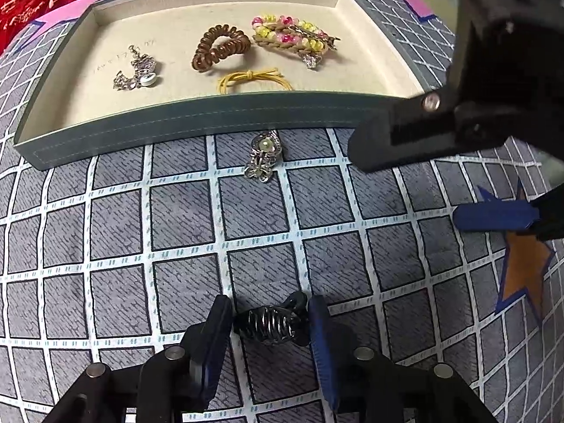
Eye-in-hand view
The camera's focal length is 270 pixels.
Operator: If the photo is revealed on screen with a downward wipe, which of the silver brooch or the silver charm shows up first? Answer in JSON.
Robot: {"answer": "the silver charm"}
Operator: If paint floods the photo upward from the bottom, does the silver brooch stay clear of it longer than the silver charm? Answer in JSON.
Robot: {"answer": "no"}
Operator: Moving the grey checked cloth at (179,241) which way, left or right, would make it less off-centre in the picture? Answer in JSON.
Robot: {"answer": "right"}
Operator: If a scanner moves across this frame right to left, which of the silver brooch or the silver charm gets scanned earlier? Answer in JSON.
Robot: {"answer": "the silver brooch"}
Operator: If a divider were set up midway between the yellow elastic and the silver charm, which compartment would the yellow elastic end up in, from the camera's view: left or right? Answer in JSON.
Robot: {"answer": "right"}
Operator: On a centred gripper, which side is a bumper pad against the grey checked cloth at (179,241) least needed, left or right? Answer in JSON.
Robot: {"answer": "right"}
